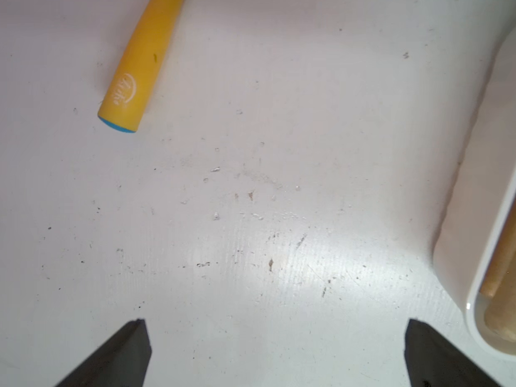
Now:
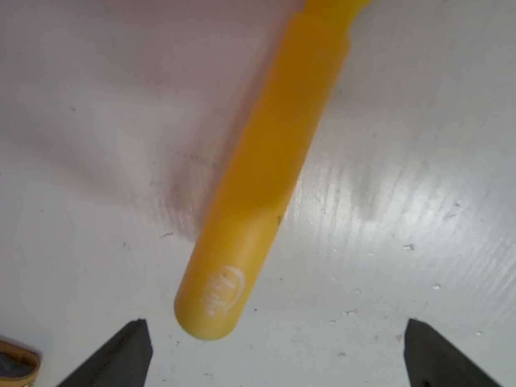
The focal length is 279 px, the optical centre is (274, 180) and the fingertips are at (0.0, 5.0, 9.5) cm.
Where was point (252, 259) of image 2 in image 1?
[141, 77]
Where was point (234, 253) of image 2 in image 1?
[131, 65]
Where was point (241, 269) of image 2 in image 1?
[134, 78]
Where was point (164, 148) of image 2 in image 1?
[102, 40]
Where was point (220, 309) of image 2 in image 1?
[121, 101]
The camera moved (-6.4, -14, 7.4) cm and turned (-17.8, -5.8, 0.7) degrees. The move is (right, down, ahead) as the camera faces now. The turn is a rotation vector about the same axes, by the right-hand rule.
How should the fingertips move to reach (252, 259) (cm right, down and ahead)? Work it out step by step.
Same point in image 1: (141, 77)
Lens distortion: small
With the camera's turn undone = (141, 77) rotated by (17.8, 5.8, -0.7) degrees = (152, -28)
Shift in y = -28 - 259 = -287 px
Pixels from centre = -28 - 180 = -208 px
Depth = (focal length * move down - pixels from centre * move ahead) / shift = (279 * (-14) - (-208) * 7.4) / (-287) = (-3906 - (-1539.2)) / (-287) = -2366.8 / (-287) = 8.2 cm
Right of the camera = (x - centre x) * depth / focal length = (252 - 274) * 8.2 / 279 = -0.6 cm
Down from the camera = (y - centre y) * depth / focal length = (259 - 180) * 8.2 / 279 = 2.3 cm
From the fingertips = (right, down, depth) - fingertips = (-0.6, 2.3, 8.2) - (0.0, 5.0, 9.5) = (-0.6, -2.7, -1.3) cm
Would closing now pinch that exact spot? no
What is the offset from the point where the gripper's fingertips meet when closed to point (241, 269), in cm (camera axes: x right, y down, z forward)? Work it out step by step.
Same point in image 1: (134, 78)
Lens distortion: small
With the camera's turn undone = (134, 78) rotated by (17.8, 5.8, -0.7) degrees = (144, -26)
Shift in y = -26 - 269 = -295 px
Pixels from centre = -26 - 180 = -206 px
Depth = (focal length * move down - pixels from centre * move ahead) / shift = (279 * (-14) - (-206) * 7.4) / (-295) = (-3906 - (-1524.4)) / (-295) = -2381.6 / (-295) = 8.1 cm
Right of the camera ~ -1.0 cm
Down from the camera ~ 2.4 cm
From the fingertips = (right, down, depth) - fingertips = (-1.0, 2.4, 8.1) - (0.0, 5.0, 9.5) = (-1.0, -2.6, -1.4) cm
Would closing now pinch that exact spot? no
